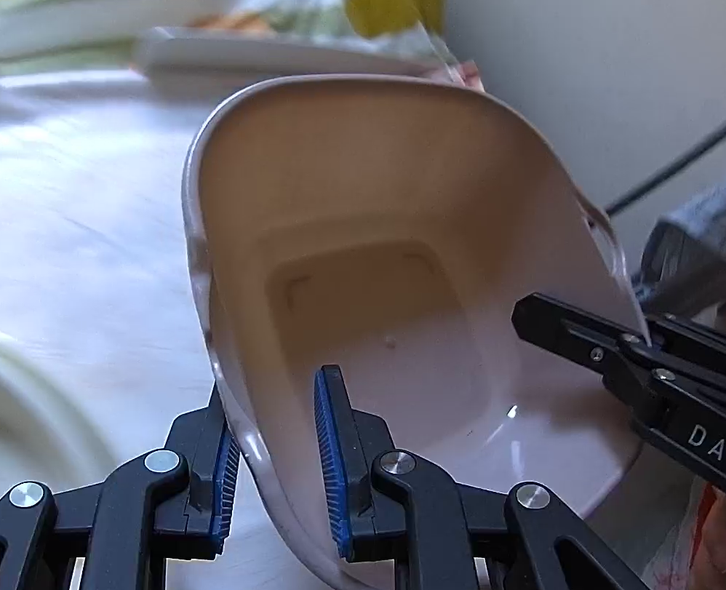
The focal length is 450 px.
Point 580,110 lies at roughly 870 millimetres from the camera.
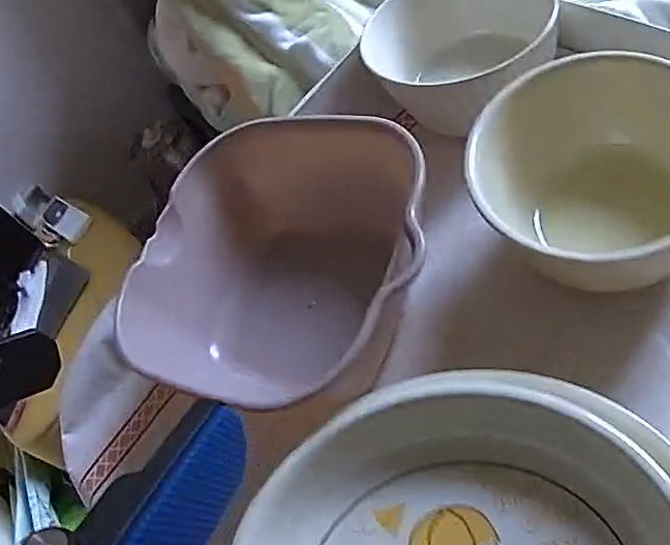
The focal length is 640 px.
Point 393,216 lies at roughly 350 millimetres from the camera.
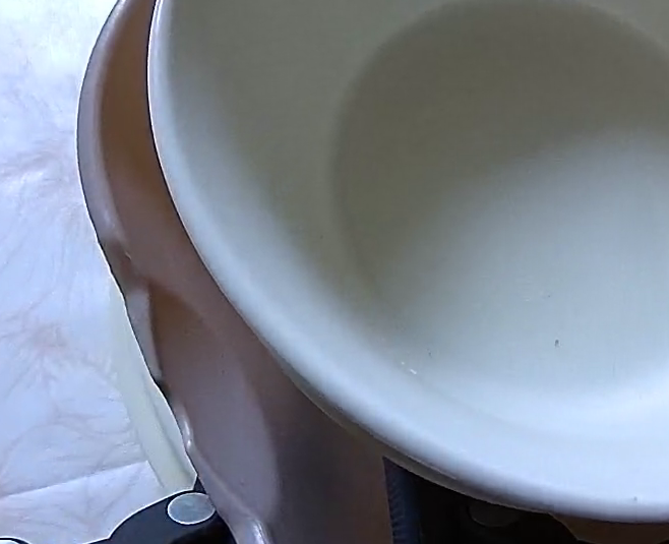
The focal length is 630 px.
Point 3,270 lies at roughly 214 millimetres from the camera.
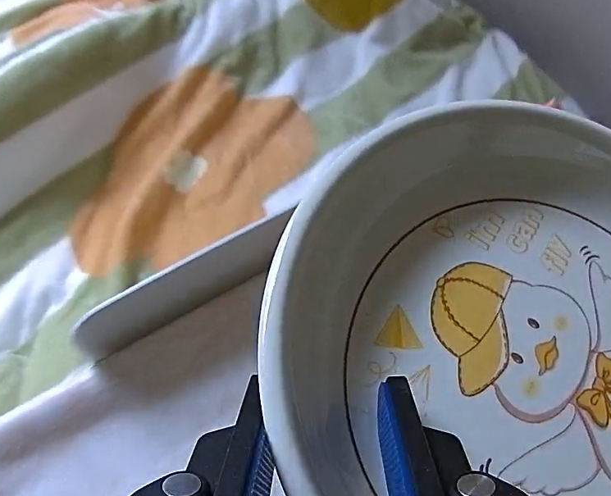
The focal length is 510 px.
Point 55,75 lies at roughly 527 millimetres from the camera.
